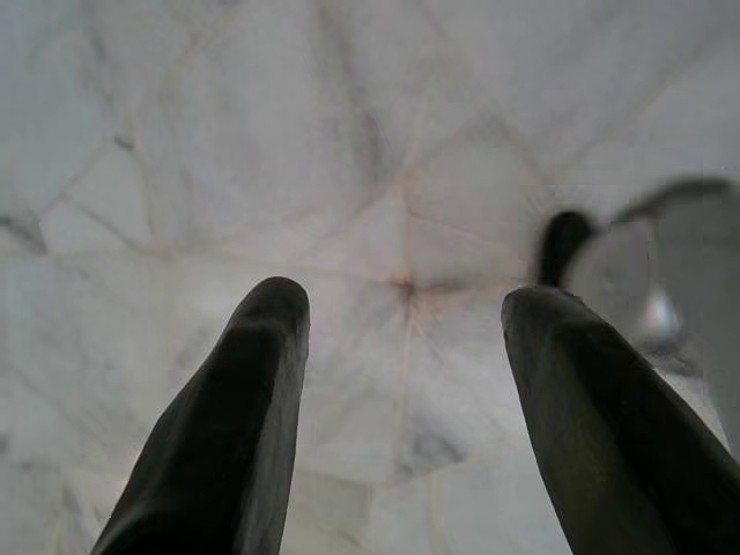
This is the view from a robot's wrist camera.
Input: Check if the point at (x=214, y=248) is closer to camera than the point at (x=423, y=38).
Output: No
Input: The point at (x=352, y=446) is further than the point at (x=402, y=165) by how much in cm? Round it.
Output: 9 centimeters
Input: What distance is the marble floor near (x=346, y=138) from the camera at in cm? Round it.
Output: 63 centimeters
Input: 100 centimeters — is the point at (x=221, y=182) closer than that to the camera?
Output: Yes
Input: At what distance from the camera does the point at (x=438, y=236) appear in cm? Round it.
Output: 62 centimeters
